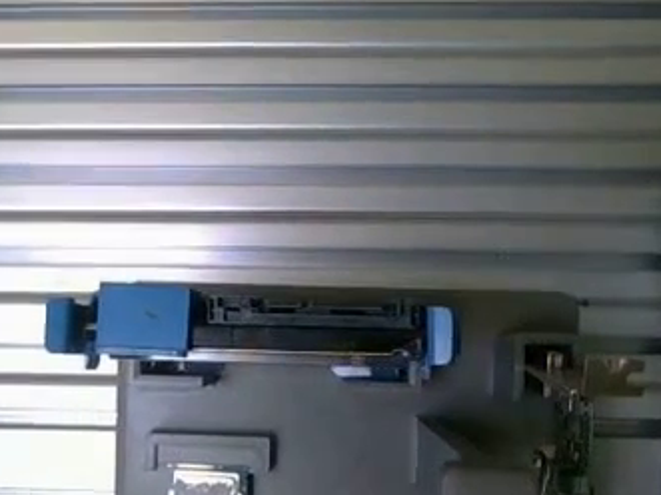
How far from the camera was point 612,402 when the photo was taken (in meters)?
0.377

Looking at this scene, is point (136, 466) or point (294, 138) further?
point (294, 138)

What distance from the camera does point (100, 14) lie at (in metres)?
0.393

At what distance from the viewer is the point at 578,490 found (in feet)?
0.963

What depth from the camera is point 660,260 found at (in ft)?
1.259

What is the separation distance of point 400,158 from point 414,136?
0.012m

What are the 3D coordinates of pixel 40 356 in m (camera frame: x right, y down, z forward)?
(-0.142, 0.053, 0.376)

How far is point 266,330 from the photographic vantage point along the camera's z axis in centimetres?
22.5

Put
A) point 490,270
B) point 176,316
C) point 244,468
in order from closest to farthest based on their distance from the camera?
1. point 176,316
2. point 244,468
3. point 490,270

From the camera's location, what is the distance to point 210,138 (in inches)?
15.25

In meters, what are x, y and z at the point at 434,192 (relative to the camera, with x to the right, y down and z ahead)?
(0.049, -0.025, 0.386)

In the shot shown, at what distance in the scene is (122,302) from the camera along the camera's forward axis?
0.723ft

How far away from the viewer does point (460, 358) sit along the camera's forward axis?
0.371 metres

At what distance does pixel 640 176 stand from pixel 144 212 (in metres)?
0.237

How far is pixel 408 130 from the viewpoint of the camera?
0.389m

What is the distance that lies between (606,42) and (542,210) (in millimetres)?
84

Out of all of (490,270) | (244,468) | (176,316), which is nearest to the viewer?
(176,316)

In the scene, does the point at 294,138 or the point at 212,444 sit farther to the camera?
the point at 294,138

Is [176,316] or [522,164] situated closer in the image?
[176,316]

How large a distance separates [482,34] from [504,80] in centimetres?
2.4

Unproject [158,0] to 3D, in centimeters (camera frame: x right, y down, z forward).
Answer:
(-8.3, -11.8, 39.4)

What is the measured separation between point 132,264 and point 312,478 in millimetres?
134

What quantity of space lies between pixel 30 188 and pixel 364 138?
0.538 feet
